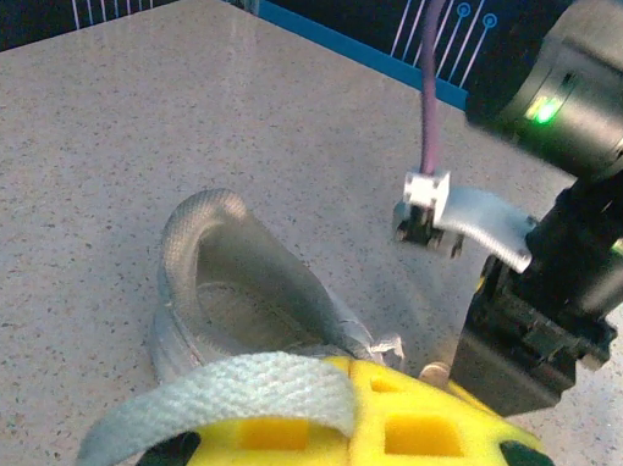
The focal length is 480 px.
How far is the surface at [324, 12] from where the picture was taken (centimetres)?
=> Approx. 69.7 cm
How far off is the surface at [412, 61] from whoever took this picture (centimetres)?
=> Approx. 66.8 cm
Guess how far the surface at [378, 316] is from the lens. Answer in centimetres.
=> Approx. 33.8 cm
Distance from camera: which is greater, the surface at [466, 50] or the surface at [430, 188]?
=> The surface at [466, 50]
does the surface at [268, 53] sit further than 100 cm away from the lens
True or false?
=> False
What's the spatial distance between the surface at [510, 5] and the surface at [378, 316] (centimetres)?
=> Approx. 45.6 cm
